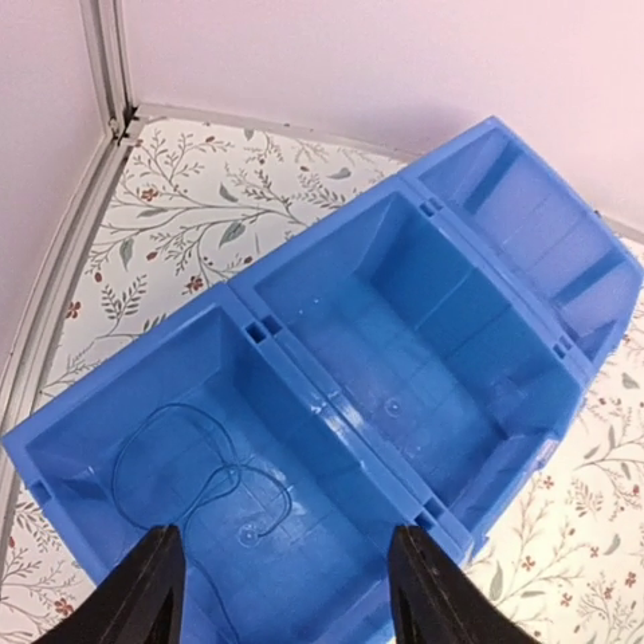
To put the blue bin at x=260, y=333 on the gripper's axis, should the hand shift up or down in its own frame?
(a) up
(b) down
b
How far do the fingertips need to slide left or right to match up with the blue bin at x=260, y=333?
1.4 centimetres to the left
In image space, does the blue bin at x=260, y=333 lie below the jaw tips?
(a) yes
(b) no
b
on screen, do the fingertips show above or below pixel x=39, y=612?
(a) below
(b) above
b
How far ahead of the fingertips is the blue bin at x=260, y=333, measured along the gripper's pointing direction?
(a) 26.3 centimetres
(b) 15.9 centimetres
b
